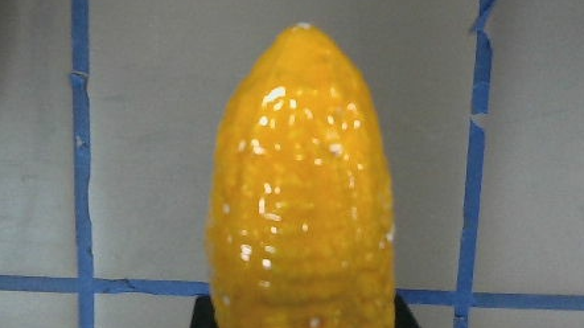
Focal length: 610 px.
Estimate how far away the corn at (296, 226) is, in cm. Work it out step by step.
Actual size ≈ 4.5 cm
Opposite edges: (208, 226), (391, 226)
Size in pixels = 391 − 208 = 183 px
Distance = focal length × actual size ÷ size in pixels = 610 × 4.5 ÷ 183 = 15.0 cm
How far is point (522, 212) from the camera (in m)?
0.373
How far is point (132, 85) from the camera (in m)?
0.362
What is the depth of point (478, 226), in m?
0.375
